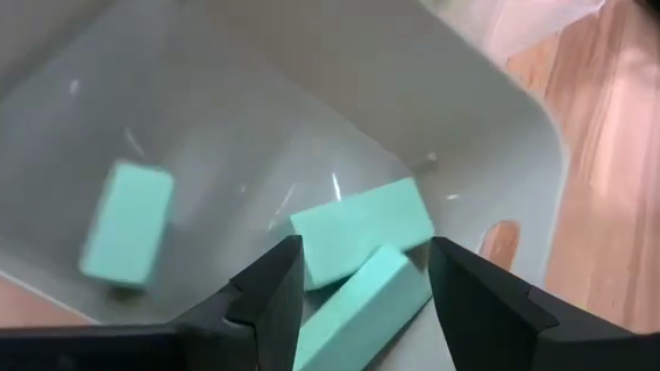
further back: the point at (x=226, y=244) or the point at (x=412, y=141): the point at (x=412, y=141)
d_depth(the point at (x=314, y=47), the point at (x=428, y=323)): 3 cm
depth to the point at (x=405, y=340): 15 cm
lens-to-point at (x=460, y=101) distance: 16 cm
the point at (x=428, y=323) to the point at (x=460, y=101) straight line: 9 cm
line length the point at (x=62, y=116) to the point at (x=314, y=47): 11 cm
camera depth of the point at (x=62, y=116): 15 cm
